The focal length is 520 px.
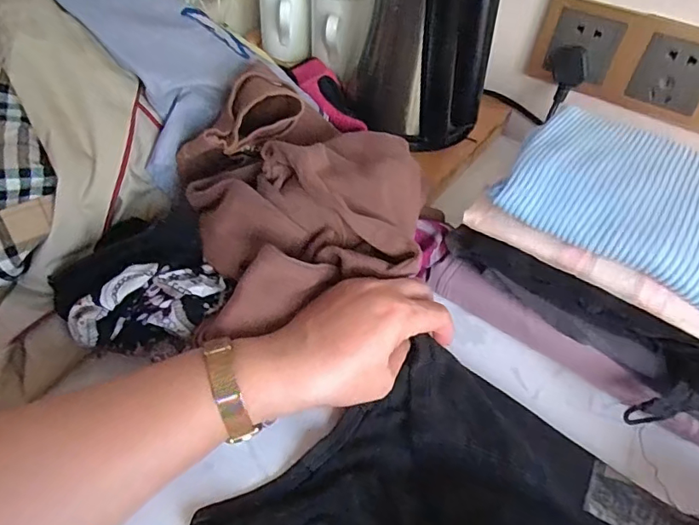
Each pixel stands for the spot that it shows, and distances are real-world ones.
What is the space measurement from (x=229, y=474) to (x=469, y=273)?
226mm

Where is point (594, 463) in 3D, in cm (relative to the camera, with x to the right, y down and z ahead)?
(15.7, 12.9, 34.2)

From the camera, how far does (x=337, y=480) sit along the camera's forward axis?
32.3cm

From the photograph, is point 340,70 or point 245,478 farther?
point 340,70

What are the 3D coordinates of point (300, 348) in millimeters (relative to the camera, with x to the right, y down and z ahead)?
(-29, 51, 305)

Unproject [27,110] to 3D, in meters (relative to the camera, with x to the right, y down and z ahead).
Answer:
(-0.230, -0.108, 0.357)

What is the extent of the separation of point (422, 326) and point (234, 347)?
0.118 meters

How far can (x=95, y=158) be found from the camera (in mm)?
375

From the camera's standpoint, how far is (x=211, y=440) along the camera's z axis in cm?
29.9

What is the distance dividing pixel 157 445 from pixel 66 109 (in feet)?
0.810

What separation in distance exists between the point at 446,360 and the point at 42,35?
14.70 inches

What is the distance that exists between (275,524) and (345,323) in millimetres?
121

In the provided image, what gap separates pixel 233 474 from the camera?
325 millimetres

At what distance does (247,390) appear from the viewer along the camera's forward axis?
0.953 feet

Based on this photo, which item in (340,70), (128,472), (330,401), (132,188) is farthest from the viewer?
(340,70)

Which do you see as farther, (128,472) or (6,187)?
(6,187)

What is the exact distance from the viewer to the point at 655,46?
1.648 feet

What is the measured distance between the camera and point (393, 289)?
1.120 feet

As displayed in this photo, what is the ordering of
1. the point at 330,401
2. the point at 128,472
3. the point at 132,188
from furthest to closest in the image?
the point at 132,188 → the point at 330,401 → the point at 128,472

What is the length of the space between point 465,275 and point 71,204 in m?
0.301

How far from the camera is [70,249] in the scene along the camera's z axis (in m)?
0.379

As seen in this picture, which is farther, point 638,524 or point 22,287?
point 22,287

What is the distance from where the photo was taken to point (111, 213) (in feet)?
1.294
